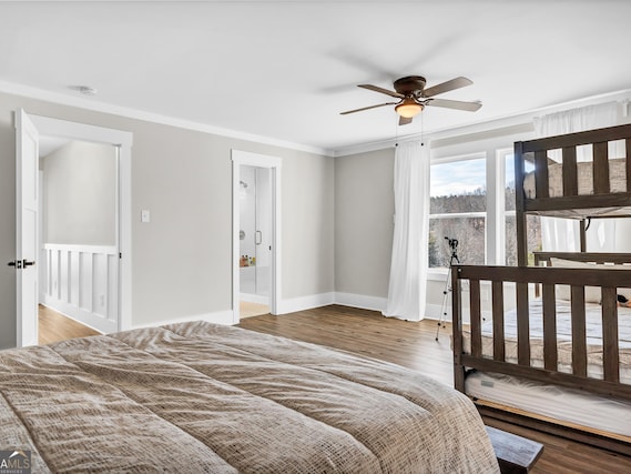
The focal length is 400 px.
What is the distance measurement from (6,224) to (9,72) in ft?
4.01

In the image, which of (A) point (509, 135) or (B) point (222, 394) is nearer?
(B) point (222, 394)

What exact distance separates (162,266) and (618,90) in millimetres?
4772

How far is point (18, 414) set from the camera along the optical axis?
1003 mm

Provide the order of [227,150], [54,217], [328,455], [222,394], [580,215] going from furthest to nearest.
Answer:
[54,217]
[227,150]
[580,215]
[222,394]
[328,455]

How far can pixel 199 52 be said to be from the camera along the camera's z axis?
112 inches

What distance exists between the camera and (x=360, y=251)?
603 centimetres

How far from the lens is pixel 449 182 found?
17.1ft

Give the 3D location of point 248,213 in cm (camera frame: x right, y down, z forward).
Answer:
(-119, -42, 715)

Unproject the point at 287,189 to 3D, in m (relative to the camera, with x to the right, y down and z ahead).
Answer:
(-0.39, -0.68, 5.69)

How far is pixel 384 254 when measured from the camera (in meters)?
5.73

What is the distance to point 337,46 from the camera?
2748 mm

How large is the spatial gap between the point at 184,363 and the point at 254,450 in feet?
2.22

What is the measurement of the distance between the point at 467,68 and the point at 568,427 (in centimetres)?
257

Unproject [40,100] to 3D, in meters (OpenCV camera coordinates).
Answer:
(-2.44, -1.21, 3.55)

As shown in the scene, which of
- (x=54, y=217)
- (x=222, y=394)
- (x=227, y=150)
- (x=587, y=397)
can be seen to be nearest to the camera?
(x=222, y=394)

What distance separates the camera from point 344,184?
6.23 metres

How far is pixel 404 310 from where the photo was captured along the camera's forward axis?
528 centimetres

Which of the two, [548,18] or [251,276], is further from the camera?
[251,276]

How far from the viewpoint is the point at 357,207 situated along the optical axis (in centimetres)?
607

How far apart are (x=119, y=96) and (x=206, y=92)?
2.72 ft

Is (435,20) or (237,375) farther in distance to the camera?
(435,20)

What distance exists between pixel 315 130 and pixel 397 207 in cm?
150
